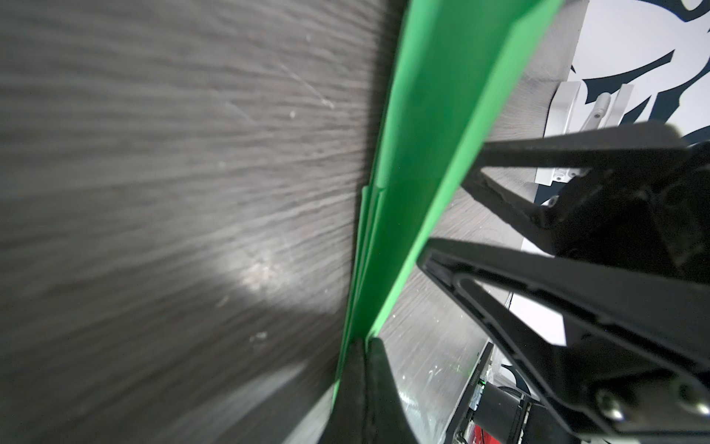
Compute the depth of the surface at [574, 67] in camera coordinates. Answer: It's roughly 19.0 in from the lens.
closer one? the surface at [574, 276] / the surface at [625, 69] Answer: Should be the surface at [574, 276].
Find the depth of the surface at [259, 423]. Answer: About 2.7 in.
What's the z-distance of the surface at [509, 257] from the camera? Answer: Its depth is about 2.8 in.
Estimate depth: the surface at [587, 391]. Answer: 3.2 in, roughly.
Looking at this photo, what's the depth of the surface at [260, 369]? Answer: Looks like 2.5 in.
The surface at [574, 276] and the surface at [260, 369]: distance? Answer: Close to 3.3 in.
